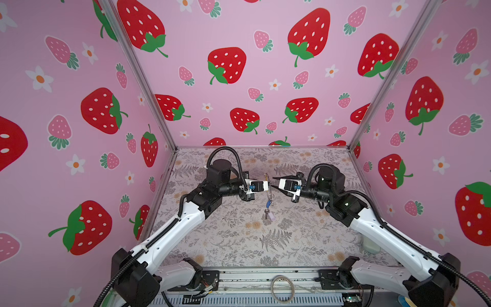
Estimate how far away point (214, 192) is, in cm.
57.0
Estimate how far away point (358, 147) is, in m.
1.209
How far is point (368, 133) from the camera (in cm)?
111.3
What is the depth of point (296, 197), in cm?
60.4
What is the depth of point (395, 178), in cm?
88.8
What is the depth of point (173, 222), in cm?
47.0
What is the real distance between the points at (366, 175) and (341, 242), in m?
0.494
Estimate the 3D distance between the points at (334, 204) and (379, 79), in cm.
78.1
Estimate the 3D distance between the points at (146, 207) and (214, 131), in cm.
57.2
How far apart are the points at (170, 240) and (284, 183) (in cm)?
33.5
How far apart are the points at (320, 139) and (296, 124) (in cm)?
21.5
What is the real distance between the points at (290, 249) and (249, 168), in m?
0.501
